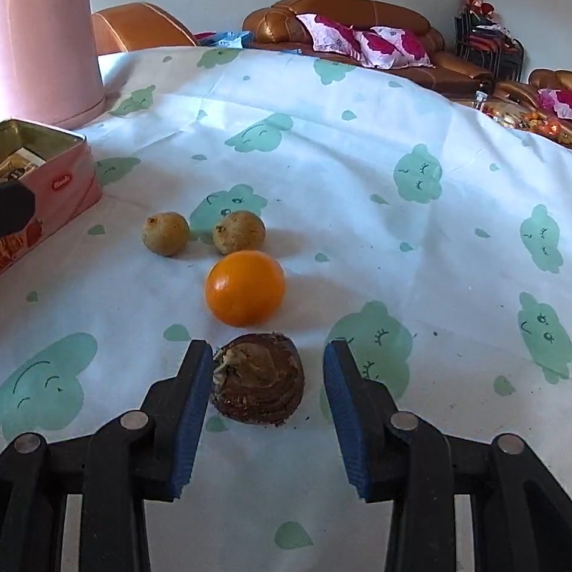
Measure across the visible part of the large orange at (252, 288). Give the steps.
True size ≈ 3.6 cm
Edge pixels: (205, 288), (285, 288)
Size in the image = 285 - 205 = 80 px
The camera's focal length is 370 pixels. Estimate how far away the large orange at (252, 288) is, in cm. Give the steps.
Depth = focal length × true size / size in the image = 370 × 3.6 / 80 = 16.6 cm
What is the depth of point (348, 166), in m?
0.284
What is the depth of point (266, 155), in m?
0.302
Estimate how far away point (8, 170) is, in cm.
27.5
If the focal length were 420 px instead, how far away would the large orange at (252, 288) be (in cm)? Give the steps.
Depth = focal length × true size / size in the image = 420 × 3.6 / 80 = 18.9 cm
